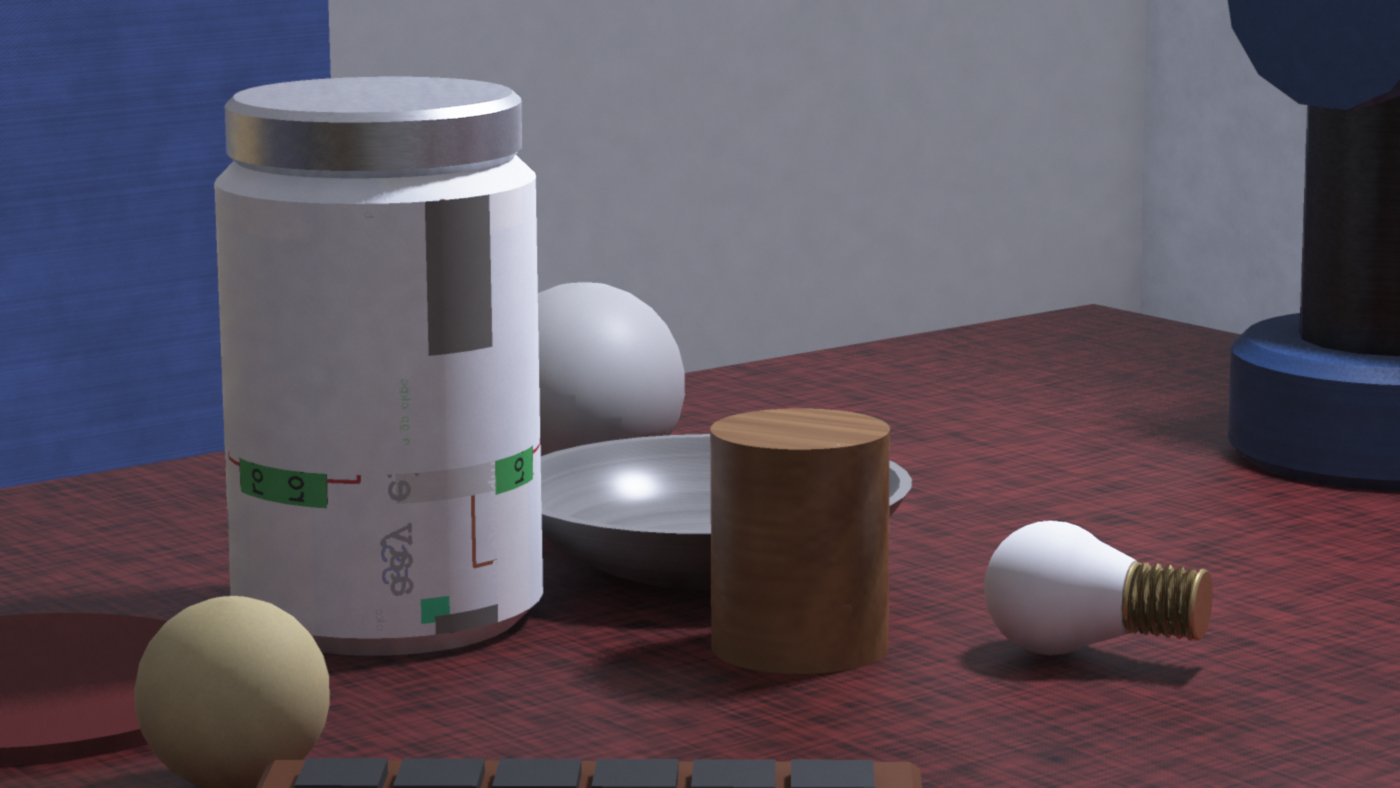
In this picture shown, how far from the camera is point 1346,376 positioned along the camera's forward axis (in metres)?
0.910

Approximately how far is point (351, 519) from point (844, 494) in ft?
0.372

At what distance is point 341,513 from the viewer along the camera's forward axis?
2.483ft

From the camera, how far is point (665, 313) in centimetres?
458.8

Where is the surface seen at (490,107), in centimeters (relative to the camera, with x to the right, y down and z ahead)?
(-4.8, -6.6, 75.6)

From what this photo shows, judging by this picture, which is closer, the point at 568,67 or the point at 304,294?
the point at 304,294

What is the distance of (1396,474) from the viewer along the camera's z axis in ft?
2.987

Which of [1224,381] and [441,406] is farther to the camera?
[1224,381]

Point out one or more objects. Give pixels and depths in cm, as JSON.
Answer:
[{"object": "jar", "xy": [381, 360], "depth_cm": 74.9}, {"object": "bulb", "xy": [1087, 592], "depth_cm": 75.0}]

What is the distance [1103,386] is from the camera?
1.049 metres

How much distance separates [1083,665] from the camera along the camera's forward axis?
759 mm

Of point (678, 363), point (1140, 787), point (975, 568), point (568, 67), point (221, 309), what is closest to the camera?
point (1140, 787)

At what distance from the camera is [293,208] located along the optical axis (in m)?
0.744

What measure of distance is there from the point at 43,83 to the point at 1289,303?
8.697ft

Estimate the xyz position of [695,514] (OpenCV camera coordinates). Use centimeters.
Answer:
(-0.1, 3.2, 87.5)

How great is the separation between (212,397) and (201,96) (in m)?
0.244

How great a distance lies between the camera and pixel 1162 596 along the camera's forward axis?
0.748 m

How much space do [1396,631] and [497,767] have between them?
0.824ft
